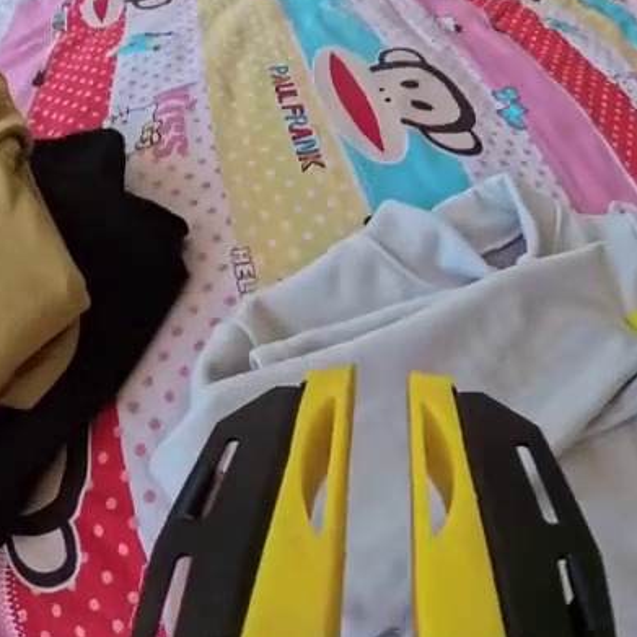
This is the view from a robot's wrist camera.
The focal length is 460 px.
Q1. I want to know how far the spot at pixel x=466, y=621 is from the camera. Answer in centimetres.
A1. 6 centimetres

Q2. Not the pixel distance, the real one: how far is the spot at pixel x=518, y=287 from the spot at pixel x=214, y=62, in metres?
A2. 0.45 metres

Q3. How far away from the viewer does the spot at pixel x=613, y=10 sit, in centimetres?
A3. 79 centimetres

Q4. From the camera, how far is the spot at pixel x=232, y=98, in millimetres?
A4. 486 millimetres

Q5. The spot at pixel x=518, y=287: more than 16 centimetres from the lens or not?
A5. Yep

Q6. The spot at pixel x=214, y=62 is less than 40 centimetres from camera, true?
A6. Nope

